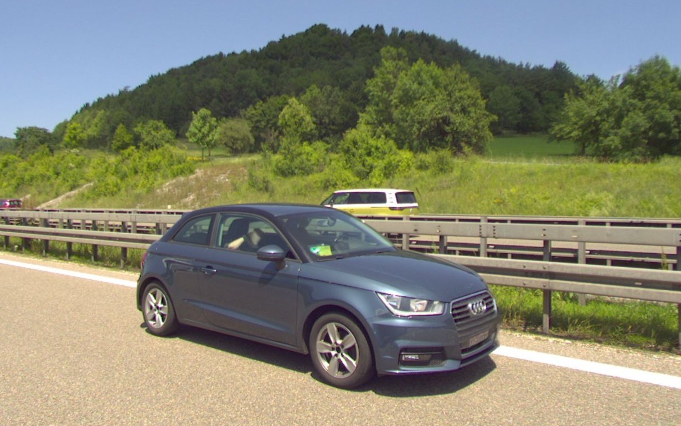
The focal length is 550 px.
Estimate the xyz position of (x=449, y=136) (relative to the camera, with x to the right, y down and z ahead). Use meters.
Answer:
(10.65, -7.35, 55.02)

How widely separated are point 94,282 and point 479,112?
51.1 meters

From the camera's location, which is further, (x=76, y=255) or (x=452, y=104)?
(x=452, y=104)

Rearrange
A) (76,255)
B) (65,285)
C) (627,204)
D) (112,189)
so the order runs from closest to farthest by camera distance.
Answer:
(65,285) → (76,255) → (627,204) → (112,189)

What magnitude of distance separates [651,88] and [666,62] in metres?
4.92

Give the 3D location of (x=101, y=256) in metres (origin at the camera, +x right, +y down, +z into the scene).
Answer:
(-6.11, 1.09, 13.73)

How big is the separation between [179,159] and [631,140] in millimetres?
42823

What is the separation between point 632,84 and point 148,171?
157ft

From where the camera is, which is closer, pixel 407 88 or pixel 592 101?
pixel 592 101

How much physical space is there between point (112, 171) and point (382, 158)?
134 feet

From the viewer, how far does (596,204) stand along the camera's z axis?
1066 inches

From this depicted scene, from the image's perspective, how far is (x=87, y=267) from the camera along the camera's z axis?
40.4 feet

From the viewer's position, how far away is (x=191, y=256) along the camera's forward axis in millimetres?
5408

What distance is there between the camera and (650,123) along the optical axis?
49.2 m

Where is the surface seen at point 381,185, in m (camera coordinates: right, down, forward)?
(2.75, -1.86, 38.31)

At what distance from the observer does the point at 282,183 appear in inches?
1781

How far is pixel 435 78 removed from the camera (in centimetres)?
5780

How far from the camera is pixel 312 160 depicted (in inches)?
1797

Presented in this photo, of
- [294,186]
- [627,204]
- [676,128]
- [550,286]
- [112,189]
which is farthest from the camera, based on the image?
[112,189]

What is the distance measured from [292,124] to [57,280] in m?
37.8

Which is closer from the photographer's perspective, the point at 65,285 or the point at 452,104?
the point at 65,285

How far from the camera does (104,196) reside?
186ft

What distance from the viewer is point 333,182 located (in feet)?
131
